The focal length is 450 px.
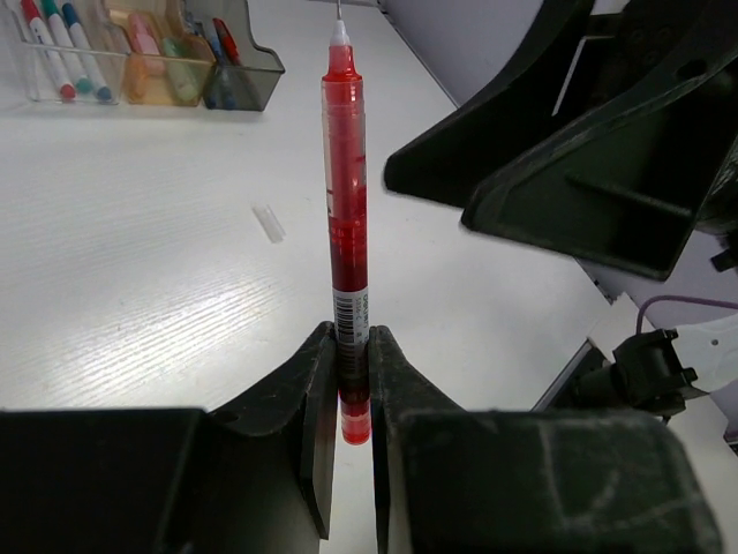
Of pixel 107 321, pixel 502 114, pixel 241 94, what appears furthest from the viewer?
pixel 241 94

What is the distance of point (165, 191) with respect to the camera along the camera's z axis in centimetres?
42.1

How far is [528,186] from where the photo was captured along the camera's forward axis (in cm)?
13.2

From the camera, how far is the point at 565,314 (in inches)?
26.47

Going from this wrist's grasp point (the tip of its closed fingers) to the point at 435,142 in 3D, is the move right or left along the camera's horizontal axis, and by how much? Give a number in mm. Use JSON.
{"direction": "right", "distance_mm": 29}

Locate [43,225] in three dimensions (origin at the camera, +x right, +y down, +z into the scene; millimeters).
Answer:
(-257, -45, 349)

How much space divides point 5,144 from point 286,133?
27.5cm

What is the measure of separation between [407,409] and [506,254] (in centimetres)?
62.3

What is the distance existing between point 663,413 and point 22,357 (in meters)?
0.599

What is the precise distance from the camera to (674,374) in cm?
46.7

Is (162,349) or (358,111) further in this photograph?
(162,349)

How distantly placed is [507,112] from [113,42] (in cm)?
42.8

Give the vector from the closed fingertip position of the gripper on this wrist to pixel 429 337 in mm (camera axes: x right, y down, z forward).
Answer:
(70, 44, 359)

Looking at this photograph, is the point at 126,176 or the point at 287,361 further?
the point at 126,176

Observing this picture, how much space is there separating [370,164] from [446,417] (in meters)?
0.589

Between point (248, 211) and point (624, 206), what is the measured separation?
378 millimetres

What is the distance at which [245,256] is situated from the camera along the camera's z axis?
433 mm

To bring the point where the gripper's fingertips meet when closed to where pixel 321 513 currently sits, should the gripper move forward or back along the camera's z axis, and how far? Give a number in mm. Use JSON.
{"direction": "back", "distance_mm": 56}

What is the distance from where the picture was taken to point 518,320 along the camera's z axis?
607mm

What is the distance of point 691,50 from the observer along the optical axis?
13.4 centimetres

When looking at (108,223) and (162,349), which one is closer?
(162,349)

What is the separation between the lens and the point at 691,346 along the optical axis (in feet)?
1.520

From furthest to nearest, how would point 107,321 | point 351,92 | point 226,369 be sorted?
point 226,369 → point 107,321 → point 351,92

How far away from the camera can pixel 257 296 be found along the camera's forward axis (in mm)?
420

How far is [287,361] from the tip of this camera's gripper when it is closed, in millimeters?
45

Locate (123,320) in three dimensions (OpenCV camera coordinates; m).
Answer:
(-0.193, 0.028, 0.348)

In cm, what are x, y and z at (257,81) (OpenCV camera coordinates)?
(-12.5, -22.1, 49.0)
